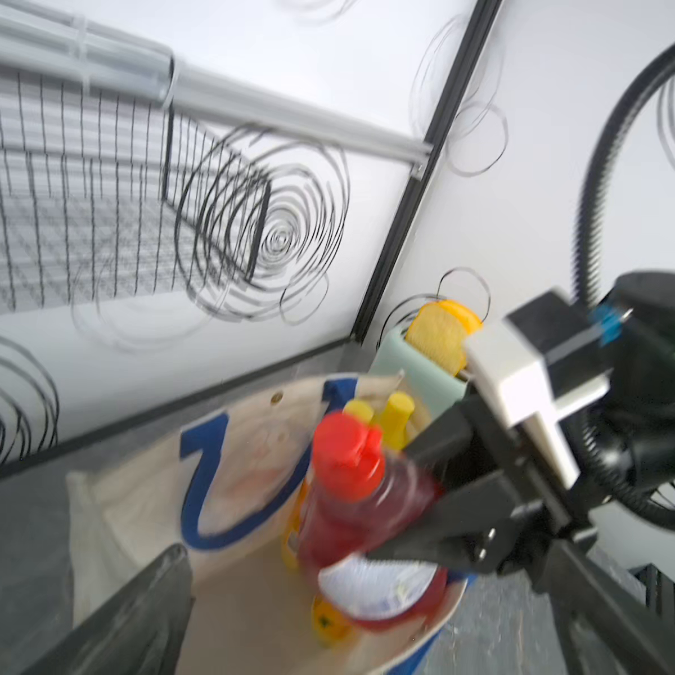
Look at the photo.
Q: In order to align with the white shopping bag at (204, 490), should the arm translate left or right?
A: left
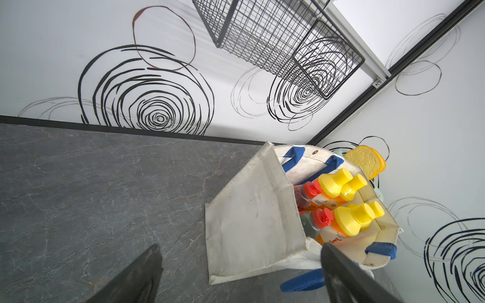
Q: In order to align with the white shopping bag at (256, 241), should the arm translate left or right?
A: right
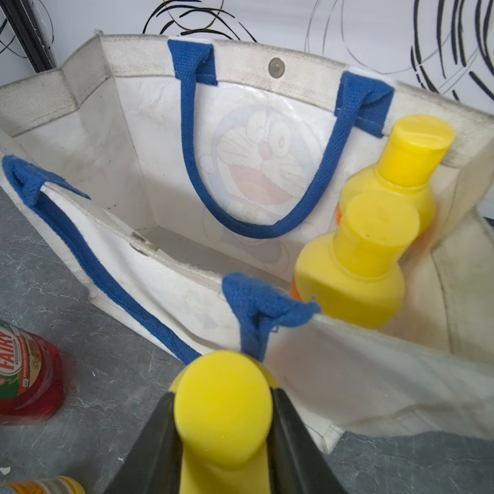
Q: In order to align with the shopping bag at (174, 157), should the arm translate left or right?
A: left
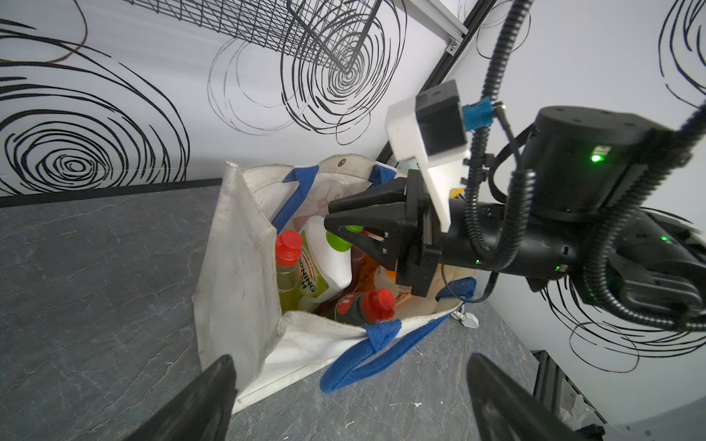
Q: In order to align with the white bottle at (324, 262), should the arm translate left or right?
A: left
